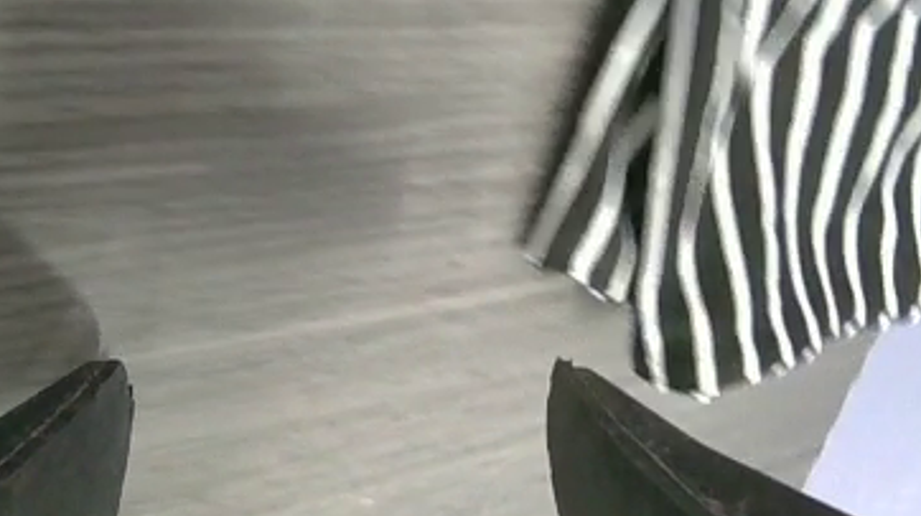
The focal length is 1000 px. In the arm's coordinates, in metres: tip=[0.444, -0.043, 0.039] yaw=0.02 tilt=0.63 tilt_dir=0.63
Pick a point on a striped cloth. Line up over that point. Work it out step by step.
Striped cloth: at (840, 125)
Going straight down, the gripper lands at: (266, 313)
Offset right in the image ≈ 0.113 m
Offset up in the image ≈ 0.017 m
Image right, in the arm's axes = (cos(yaw), sin(yaw)) = (cos(0.02), sin(0.02)) = (1.000, 0.020)
Image up, in the arm's axes = (-sin(yaw), cos(yaw)) = (-0.020, 1.000)
Move = offset right · image right + offset up · image up = 0.113 · (1.000, 0.020) + 0.017 · (-0.020, 1.000) = (0.113, 0.019) m
Target = tip + move = (0.444, -0.043) + (0.113, 0.019) = (0.557, -0.024) m
Length of the move = √(0.113² + 0.019²) = 0.115 m
Lined up to begin with (within 0.02 m)? 0.115 ≥ 0.02, so no
